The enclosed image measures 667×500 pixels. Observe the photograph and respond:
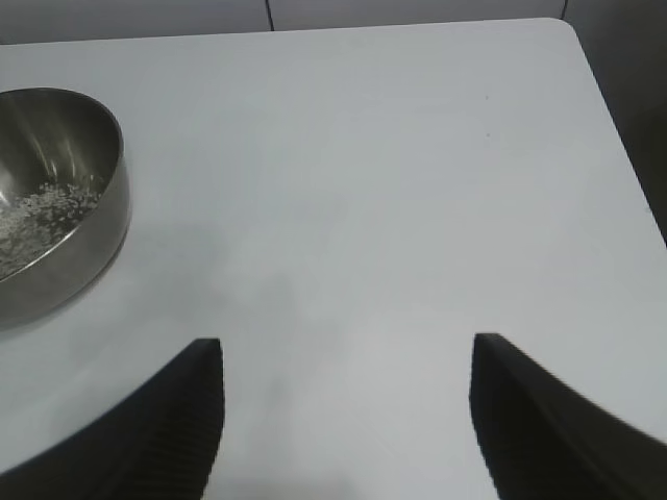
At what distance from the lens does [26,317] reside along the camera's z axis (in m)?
0.34

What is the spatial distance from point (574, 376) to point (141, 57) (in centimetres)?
53.9

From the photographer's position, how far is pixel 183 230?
0.42 m

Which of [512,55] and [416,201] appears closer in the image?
[416,201]

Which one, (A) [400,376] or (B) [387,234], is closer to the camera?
(A) [400,376]

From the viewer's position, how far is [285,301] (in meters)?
0.38

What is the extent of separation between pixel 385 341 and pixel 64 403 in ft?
0.67

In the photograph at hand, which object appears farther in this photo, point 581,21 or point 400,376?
point 581,21

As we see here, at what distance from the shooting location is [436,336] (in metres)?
0.35

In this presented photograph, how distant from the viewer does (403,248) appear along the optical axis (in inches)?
15.85

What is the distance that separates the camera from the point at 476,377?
11.6 cm

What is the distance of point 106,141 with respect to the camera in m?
0.40

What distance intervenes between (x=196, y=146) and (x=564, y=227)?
324 millimetres

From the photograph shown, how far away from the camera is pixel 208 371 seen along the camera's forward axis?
0.11m

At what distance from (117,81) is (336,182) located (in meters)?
0.29

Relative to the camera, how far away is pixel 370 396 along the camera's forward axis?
326 mm

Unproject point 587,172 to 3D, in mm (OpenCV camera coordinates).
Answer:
(209, -55, 450)

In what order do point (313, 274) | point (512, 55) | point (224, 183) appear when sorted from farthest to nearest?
point (512, 55) → point (224, 183) → point (313, 274)

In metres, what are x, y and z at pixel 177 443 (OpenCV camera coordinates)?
(-0.027, 0.035, 0.092)

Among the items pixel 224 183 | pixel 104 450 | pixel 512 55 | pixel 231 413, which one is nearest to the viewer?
pixel 104 450

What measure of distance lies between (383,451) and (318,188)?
0.734ft

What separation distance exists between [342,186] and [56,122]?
0.23m

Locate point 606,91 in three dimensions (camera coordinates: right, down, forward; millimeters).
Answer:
(346, -190, 694)
